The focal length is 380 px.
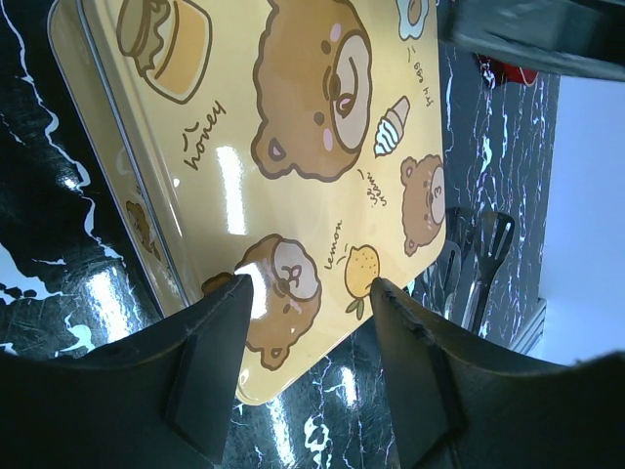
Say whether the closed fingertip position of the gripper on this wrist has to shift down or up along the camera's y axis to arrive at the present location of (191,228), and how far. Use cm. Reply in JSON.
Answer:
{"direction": "up", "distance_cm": 2.3}

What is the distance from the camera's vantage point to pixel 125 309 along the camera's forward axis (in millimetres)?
181

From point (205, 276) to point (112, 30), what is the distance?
0.08m

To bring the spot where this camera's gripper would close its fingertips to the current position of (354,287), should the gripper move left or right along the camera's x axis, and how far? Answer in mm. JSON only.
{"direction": "right", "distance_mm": 24}

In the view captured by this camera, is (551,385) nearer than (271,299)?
Yes

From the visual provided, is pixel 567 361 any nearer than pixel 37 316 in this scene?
No

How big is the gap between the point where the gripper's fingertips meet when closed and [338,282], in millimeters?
46

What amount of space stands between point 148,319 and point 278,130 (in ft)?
0.38

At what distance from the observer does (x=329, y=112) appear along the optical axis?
167mm

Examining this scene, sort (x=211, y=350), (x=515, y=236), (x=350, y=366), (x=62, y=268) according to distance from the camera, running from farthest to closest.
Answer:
(x=515, y=236)
(x=350, y=366)
(x=62, y=268)
(x=211, y=350)

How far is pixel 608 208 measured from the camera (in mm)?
620

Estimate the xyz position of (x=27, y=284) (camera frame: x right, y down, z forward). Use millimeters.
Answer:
(-116, 19, 152)

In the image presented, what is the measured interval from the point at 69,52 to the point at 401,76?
0.15 meters

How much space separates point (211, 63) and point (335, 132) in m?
0.06

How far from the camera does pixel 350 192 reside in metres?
0.19

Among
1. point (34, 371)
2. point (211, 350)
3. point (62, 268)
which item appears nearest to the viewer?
point (34, 371)

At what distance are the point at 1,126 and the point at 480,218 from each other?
17.67 inches

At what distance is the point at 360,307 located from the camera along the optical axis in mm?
211

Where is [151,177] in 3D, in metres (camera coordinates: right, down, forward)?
(-0.053, -0.020, 0.123)

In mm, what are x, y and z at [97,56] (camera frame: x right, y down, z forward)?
(-65, -54, 112)

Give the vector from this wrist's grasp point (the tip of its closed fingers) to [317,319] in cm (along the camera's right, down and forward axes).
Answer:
(0.4, 2.0, 3.8)

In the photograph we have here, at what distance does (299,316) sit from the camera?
17.8 cm

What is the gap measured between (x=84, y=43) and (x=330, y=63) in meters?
0.09

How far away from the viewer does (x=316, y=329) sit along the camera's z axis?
18.8 cm

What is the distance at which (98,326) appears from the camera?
0.570 ft

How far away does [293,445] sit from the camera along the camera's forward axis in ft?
0.94

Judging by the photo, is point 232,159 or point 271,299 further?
point 271,299
